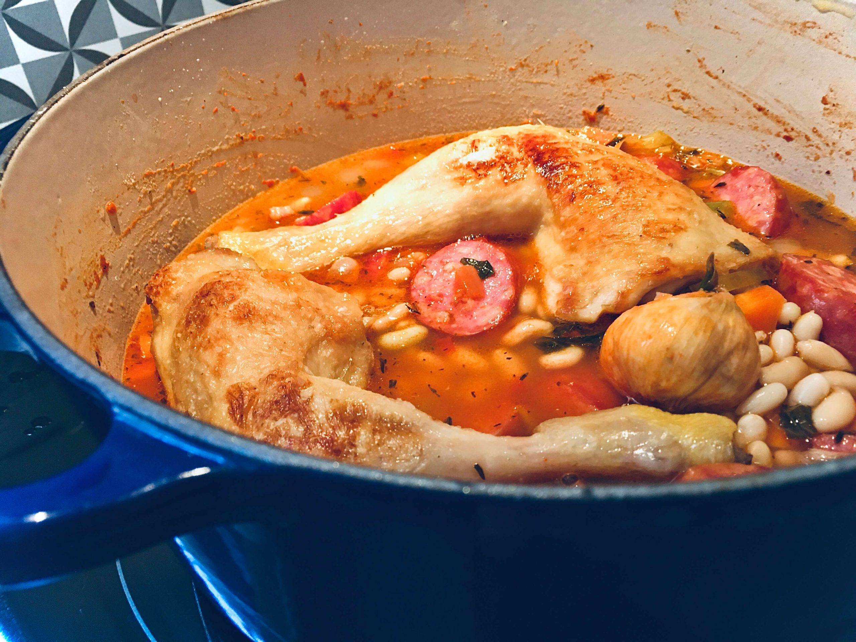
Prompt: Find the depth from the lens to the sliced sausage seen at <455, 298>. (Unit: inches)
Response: 15.1 in

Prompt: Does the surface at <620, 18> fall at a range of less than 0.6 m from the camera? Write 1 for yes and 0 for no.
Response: 1

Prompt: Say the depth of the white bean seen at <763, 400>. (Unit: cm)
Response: 33.8 cm

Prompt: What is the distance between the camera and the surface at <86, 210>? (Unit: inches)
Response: 14.7 in

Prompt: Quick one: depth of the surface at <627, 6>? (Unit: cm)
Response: 46.5 cm

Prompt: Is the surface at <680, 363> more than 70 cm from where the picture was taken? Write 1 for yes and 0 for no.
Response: 0

